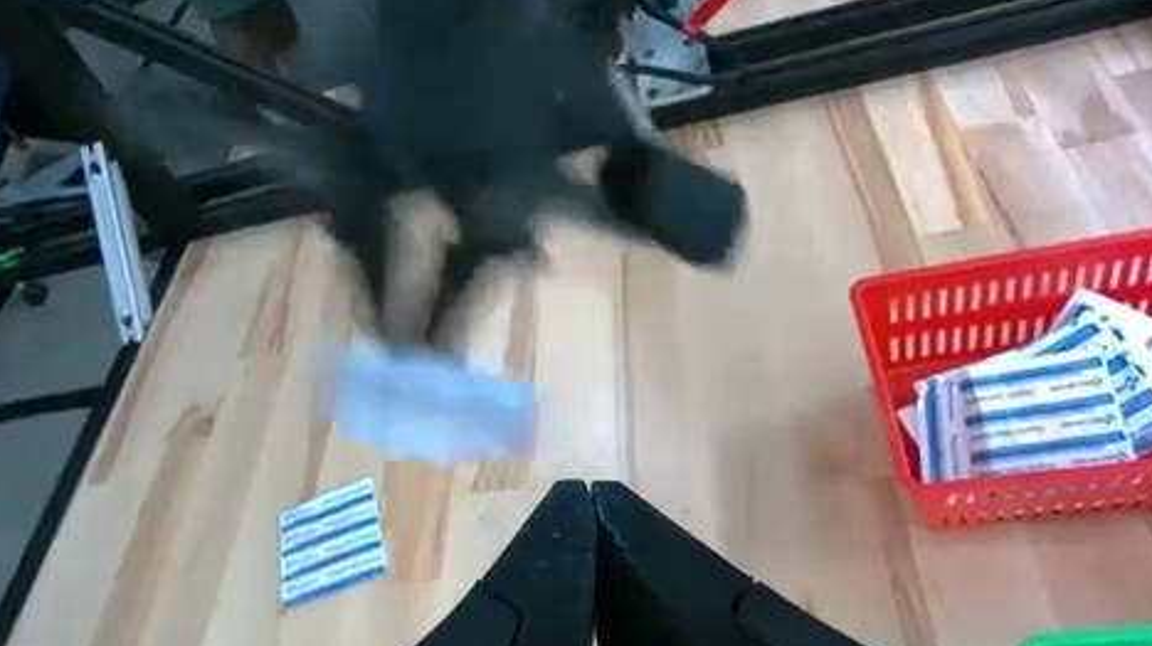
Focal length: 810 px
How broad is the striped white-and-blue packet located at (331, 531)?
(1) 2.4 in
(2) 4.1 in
(1)
